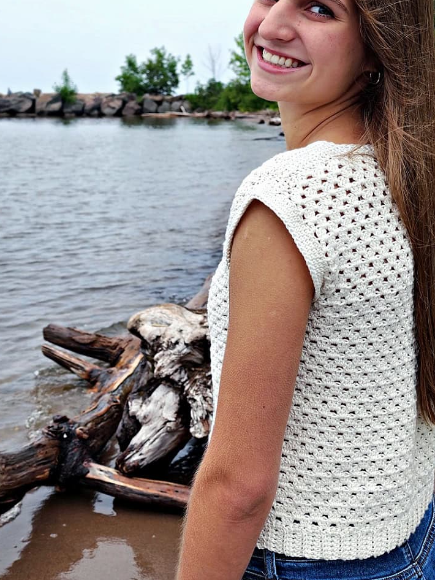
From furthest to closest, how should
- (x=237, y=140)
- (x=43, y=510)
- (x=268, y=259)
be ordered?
(x=237, y=140)
(x=43, y=510)
(x=268, y=259)

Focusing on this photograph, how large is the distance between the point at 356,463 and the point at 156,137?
126 ft

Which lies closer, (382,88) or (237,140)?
(382,88)

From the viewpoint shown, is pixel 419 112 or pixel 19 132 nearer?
pixel 419 112

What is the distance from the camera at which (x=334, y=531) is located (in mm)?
1206

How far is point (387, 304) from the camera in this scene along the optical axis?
1.16 m

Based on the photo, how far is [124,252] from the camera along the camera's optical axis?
11004 mm

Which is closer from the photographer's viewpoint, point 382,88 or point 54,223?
point 382,88

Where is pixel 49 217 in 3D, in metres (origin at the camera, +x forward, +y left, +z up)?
(13.93, 3.27, 1.43)

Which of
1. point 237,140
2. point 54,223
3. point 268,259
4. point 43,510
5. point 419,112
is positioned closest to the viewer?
point 268,259

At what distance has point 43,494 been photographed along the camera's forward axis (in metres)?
4.21

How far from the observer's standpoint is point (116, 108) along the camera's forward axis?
6490 cm

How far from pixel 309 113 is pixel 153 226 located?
39.8ft

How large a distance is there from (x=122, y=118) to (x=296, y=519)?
64.6m

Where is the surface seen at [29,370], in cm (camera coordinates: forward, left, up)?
(626, 162, -69)

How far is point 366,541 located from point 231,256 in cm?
55

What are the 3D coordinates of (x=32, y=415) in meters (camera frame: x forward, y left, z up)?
(5.36, 1.36, -0.93)

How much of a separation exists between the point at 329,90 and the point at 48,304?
7.34 meters

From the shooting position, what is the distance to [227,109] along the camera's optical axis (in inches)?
2564

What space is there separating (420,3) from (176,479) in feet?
11.0

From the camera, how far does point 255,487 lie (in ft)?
3.57

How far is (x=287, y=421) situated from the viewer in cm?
118

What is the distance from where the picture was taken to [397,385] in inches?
48.6
